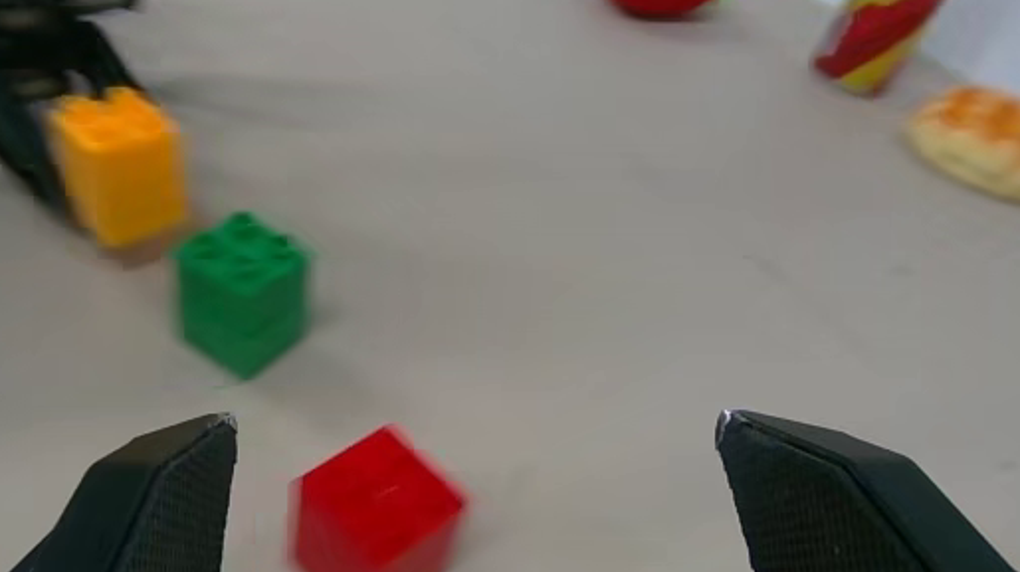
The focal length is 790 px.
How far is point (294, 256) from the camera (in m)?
0.239
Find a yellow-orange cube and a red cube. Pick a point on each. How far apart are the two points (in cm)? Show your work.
Yellow-orange cube: pixel (117, 145), depth ≈ 25.2 cm
Red cube: pixel (377, 513), depth ≈ 17.8 cm
Gap in the image plane ≈ 13.5 cm
Depth gap = 25.2 - 17.8 = 7.4 cm
Straight-line distance = √(gap in the image plane² + depth gap²) = √(13.5² + 7.4²) = 15.4 cm
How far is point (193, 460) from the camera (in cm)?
8.2
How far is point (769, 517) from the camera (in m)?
0.089
